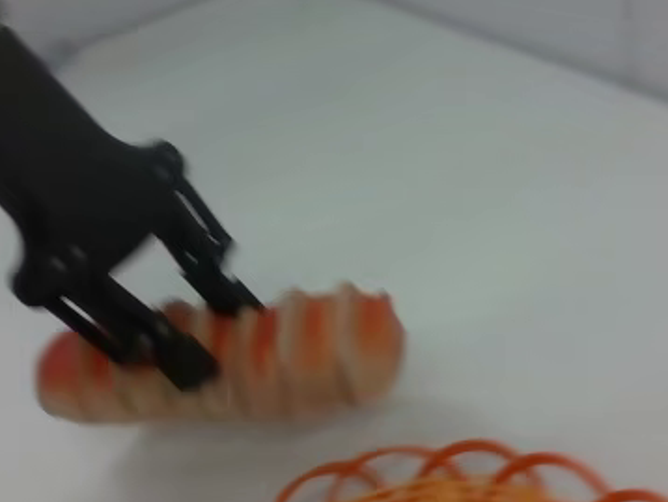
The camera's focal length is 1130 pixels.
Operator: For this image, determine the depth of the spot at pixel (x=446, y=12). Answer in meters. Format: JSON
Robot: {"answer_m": 0.806}
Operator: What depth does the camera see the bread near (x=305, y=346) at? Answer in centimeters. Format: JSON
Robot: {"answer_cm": 41.5}
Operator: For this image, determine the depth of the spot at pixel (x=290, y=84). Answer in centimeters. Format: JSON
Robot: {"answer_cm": 77.5}
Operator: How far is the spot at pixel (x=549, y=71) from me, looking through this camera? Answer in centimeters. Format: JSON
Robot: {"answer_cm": 70.5}
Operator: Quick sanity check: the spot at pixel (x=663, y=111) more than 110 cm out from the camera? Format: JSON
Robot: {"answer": false}
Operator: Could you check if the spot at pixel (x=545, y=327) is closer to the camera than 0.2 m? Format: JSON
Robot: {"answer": false}
